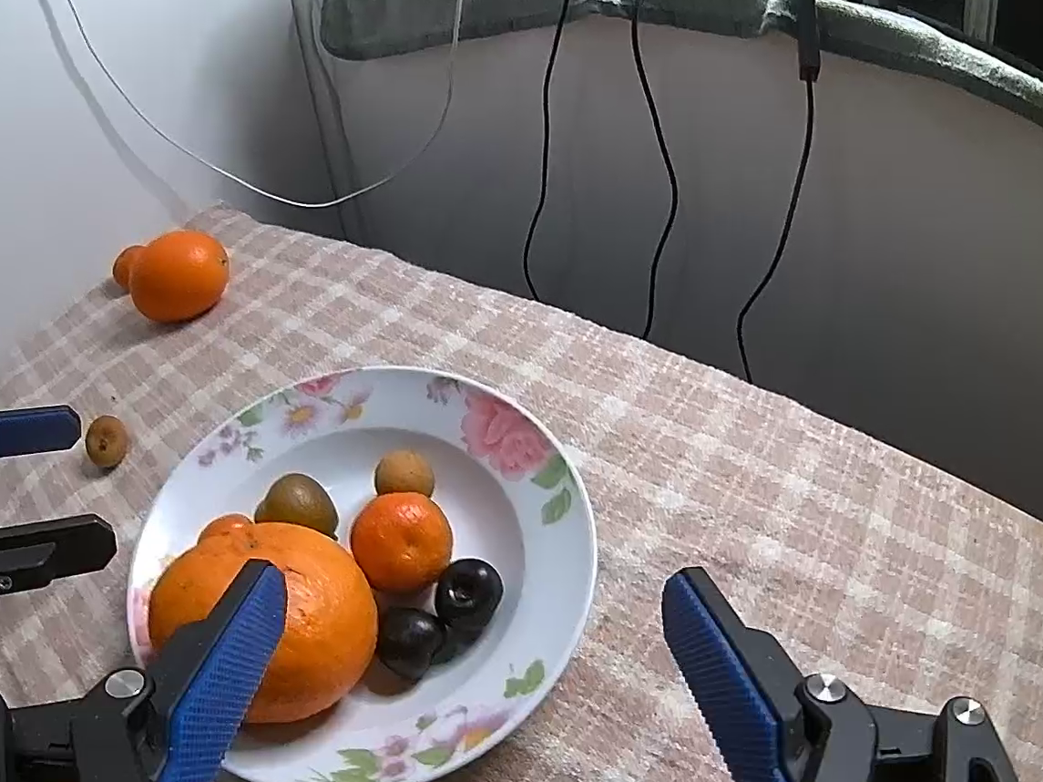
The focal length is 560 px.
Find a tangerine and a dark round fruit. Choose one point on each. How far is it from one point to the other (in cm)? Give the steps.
Tangerine: pixel (403, 530), depth ≈ 18.7 cm
Dark round fruit: pixel (468, 592), depth ≈ 17.9 cm
Offset in the image plane ≈ 3.0 cm
Depth offset = 18.7 − 17.9 = 0.8 cm
Distance = √(offset in the image plane² + depth offset²) = √(3.0² + 0.8²) = 3.1 cm
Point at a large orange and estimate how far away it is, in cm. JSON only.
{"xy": [180, 272], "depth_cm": 33.2}
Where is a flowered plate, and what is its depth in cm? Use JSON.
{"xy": [509, 489], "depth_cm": 21.4}
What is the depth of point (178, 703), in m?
0.068
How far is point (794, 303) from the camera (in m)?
0.341
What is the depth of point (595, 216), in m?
0.412
